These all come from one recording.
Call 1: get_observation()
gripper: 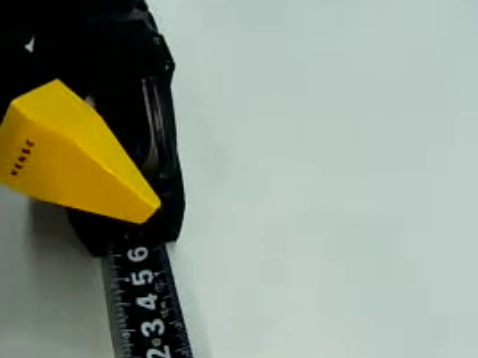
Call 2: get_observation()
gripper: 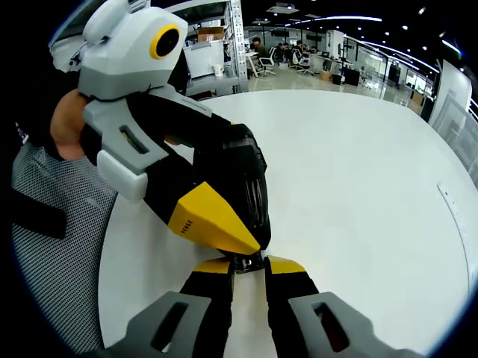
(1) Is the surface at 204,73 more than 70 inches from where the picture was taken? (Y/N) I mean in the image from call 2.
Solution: N
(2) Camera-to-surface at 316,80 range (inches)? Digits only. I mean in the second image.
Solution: 123.5
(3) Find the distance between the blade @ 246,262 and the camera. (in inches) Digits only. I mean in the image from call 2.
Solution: 4.5
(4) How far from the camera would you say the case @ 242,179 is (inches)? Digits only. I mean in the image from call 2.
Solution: 3.5
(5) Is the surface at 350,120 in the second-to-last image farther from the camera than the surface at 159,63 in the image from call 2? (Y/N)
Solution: Y
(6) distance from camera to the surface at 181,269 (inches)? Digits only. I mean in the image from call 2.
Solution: 4.8
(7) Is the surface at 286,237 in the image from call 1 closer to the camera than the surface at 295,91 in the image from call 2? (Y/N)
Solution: Y
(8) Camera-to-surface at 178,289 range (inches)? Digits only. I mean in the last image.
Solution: 4.3
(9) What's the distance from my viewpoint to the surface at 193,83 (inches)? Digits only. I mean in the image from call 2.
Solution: 32.1
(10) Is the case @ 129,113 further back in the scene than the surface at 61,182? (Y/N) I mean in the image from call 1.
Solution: Y
